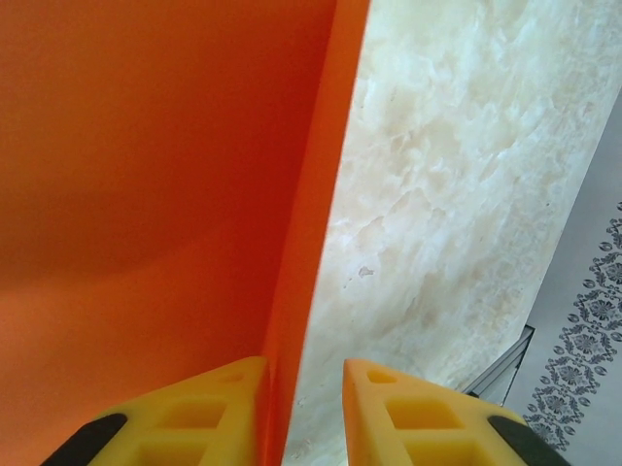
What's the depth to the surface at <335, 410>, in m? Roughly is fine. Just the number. 0.24
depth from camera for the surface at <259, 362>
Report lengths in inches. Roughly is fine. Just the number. 3
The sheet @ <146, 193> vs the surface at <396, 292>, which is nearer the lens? sheet @ <146, 193>
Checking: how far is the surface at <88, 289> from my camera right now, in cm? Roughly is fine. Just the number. 10
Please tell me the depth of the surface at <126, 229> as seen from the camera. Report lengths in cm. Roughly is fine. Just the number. 10
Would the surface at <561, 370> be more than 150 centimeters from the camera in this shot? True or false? false
